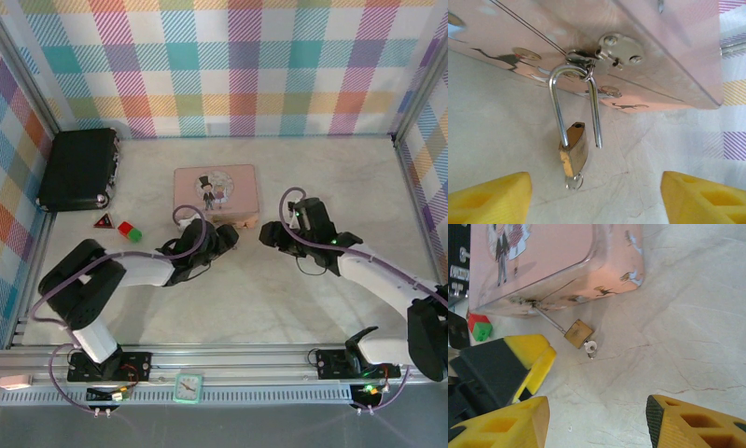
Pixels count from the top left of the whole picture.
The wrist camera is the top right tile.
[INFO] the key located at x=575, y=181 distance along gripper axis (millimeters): 38
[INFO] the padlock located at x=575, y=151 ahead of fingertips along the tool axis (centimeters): 2.8
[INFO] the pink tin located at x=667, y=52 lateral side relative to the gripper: right
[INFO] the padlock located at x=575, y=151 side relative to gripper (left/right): left
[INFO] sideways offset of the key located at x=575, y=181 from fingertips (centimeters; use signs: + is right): -1.6
